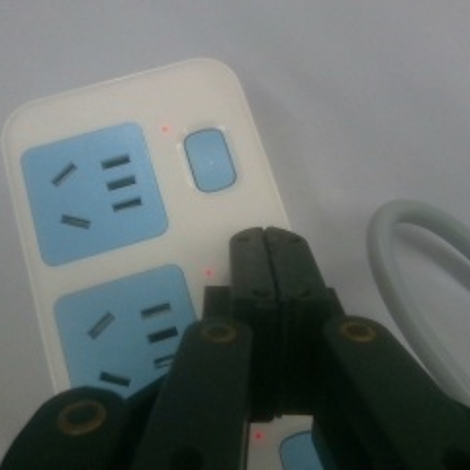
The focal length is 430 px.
Give your best guess for how wide the blue rocker switch is. ~0.4 in.
How long do you think the blue rocker switch is? ~0.7 in.
